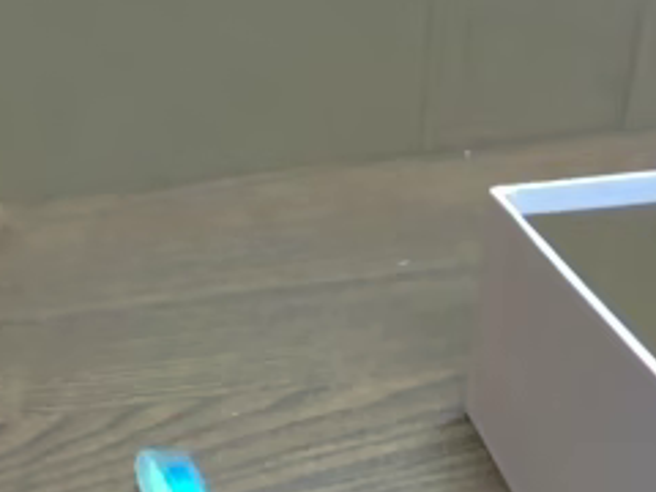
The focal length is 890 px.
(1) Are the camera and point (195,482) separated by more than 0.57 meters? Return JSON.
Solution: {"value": false}
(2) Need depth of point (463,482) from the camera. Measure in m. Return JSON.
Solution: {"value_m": 0.355}
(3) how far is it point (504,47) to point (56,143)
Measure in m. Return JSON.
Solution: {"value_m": 0.304}
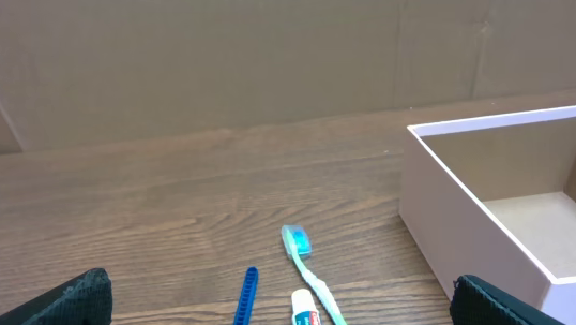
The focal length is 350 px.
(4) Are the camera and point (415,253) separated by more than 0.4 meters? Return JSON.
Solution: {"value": false}
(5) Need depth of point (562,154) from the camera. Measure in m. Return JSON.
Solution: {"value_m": 0.352}
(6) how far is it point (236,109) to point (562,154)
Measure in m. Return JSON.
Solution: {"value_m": 0.448}
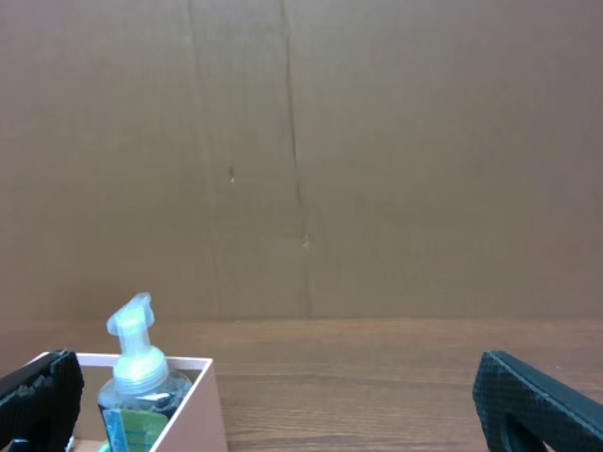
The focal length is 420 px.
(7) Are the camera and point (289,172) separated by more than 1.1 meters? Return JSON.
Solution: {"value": false}
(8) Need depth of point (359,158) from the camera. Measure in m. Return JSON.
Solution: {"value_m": 0.592}
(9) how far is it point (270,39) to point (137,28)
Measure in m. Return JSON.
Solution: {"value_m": 0.199}
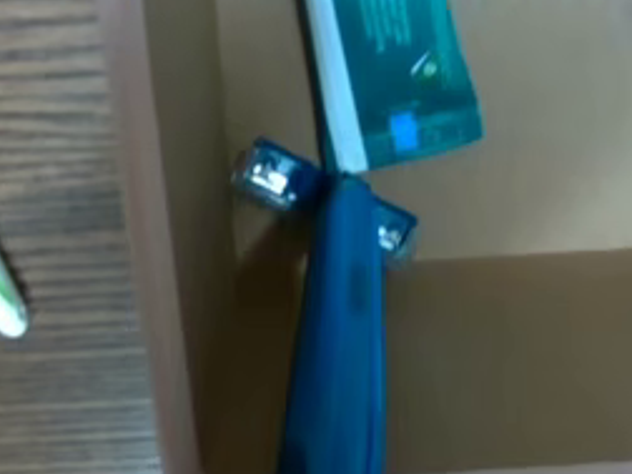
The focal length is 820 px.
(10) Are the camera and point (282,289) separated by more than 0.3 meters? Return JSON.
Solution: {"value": false}
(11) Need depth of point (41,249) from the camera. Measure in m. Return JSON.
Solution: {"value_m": 0.187}
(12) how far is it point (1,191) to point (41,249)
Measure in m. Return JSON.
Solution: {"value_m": 0.016}
